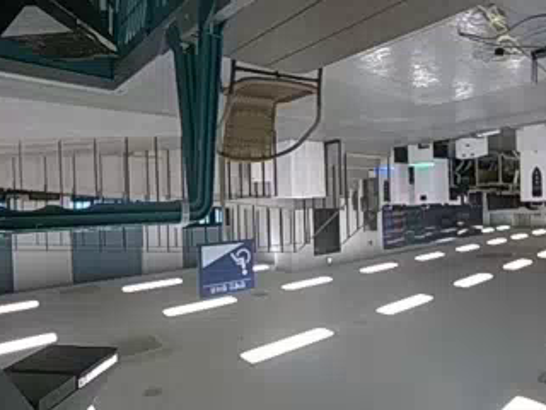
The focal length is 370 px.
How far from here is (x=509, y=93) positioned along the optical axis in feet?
11.202

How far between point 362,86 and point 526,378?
303.7cm

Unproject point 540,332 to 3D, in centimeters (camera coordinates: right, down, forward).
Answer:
(312.2, 149.2, 405.4)

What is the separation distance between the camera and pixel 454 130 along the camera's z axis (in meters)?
5.188

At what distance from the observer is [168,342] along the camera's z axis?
4.631 m

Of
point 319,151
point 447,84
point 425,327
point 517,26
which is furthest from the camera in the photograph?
point 319,151

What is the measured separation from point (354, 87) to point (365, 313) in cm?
324.1

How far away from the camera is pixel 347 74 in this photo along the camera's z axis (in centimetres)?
290.9

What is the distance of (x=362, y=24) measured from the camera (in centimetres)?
52.5

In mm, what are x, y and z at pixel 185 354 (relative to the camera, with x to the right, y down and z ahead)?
(-992, 1707, 4275)

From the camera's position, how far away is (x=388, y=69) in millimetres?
2809

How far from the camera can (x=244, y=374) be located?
12.214ft

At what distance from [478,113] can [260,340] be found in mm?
3766

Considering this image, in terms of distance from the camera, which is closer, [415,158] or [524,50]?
[524,50]

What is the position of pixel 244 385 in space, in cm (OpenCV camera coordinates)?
(-26.2, 172.2, 352.8)

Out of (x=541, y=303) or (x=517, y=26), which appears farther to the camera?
(x=541, y=303)

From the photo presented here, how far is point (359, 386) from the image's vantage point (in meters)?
3.342

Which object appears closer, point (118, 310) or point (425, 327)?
point (425, 327)

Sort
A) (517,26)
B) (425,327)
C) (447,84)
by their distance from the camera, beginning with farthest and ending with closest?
(425,327) → (447,84) → (517,26)

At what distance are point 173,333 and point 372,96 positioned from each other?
3772 mm

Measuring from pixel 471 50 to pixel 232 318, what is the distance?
432.8 cm

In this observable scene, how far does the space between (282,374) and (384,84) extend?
2.932 meters

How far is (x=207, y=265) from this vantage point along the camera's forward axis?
401.9 centimetres
